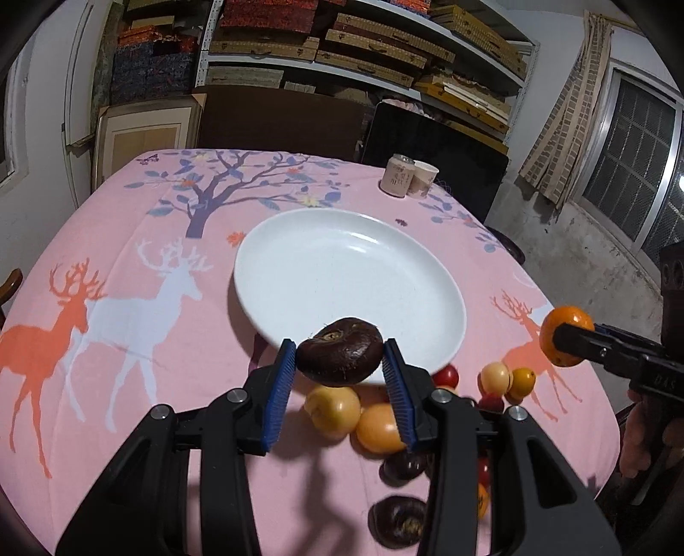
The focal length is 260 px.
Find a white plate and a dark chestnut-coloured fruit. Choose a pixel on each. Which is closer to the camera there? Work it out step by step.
White plate: pixel (310, 269), depth ≈ 30.3 cm
Dark chestnut-coloured fruit: pixel (345, 352), depth ≈ 11.0 cm
Depths: 11.0 < 30.3
Closer to the camera: dark chestnut-coloured fruit
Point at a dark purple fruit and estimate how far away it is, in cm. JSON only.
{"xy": [402, 466], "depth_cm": 14.8}
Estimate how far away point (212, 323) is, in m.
0.22
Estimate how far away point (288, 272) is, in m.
0.29
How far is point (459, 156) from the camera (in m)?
1.32
